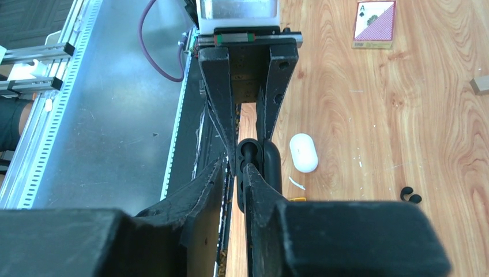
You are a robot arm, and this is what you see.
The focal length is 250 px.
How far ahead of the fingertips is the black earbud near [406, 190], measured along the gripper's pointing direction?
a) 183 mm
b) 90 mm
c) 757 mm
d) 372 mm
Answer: b
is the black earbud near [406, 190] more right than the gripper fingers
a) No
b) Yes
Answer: b
